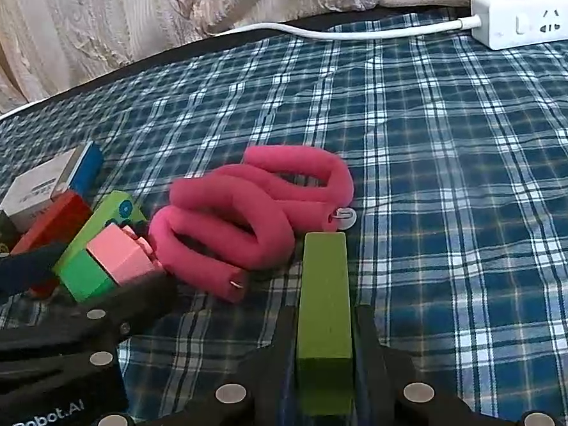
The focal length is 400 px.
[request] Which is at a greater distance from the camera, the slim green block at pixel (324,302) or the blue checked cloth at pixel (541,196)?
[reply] The blue checked cloth.
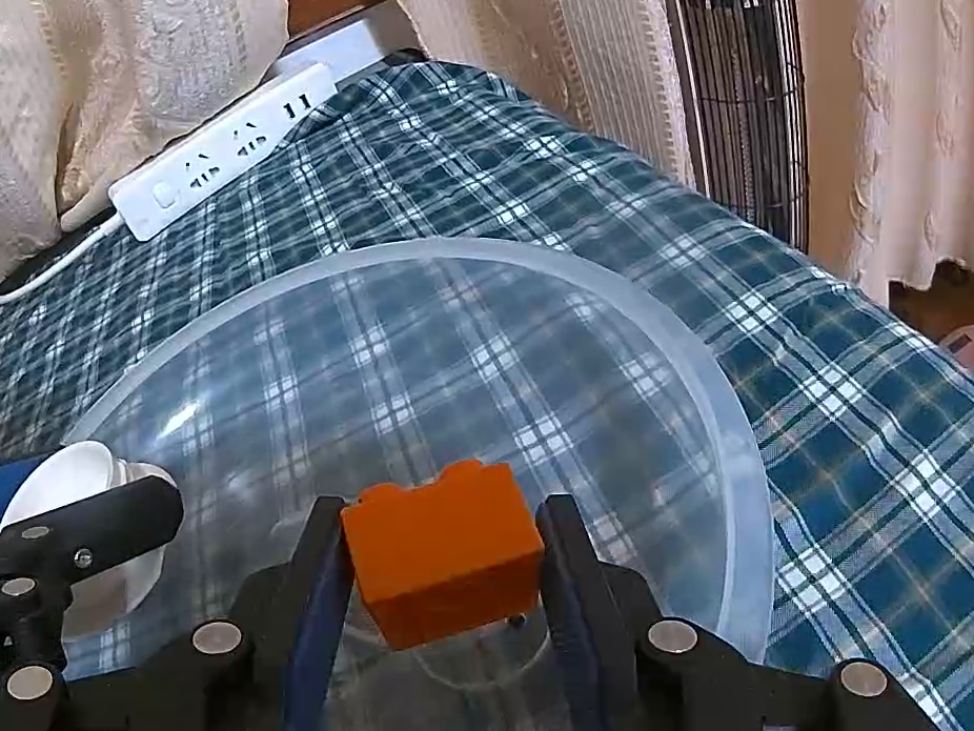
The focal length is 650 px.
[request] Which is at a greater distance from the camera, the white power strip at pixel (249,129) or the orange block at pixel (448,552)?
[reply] The white power strip.
